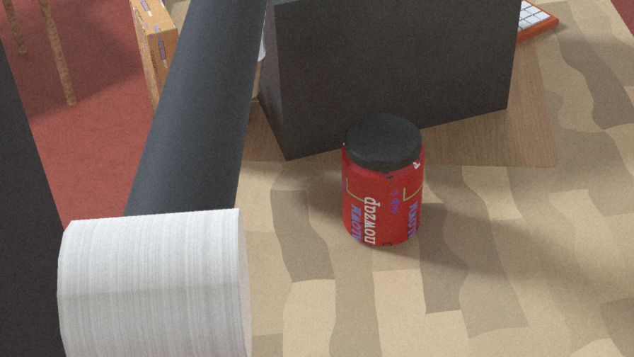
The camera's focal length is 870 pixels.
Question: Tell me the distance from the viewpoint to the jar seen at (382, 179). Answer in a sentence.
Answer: The jar seen at (382, 179) sits about 88.7 cm away.

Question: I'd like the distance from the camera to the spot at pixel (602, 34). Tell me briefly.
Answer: About 125.4 cm from the camera.

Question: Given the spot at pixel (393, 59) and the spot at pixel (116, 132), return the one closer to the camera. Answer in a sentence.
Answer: The spot at pixel (393, 59) is closer.

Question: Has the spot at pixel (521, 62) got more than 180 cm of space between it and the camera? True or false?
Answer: False

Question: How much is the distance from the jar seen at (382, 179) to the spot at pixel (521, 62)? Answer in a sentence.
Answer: My estimate is 42.0 cm.

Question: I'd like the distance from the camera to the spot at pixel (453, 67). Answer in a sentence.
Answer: The spot at pixel (453, 67) sits about 105.9 cm away.

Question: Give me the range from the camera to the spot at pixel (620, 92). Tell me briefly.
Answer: Maybe 115.1 cm.

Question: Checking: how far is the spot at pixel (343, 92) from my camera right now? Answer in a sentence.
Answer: The spot at pixel (343, 92) sits about 103.0 cm away.

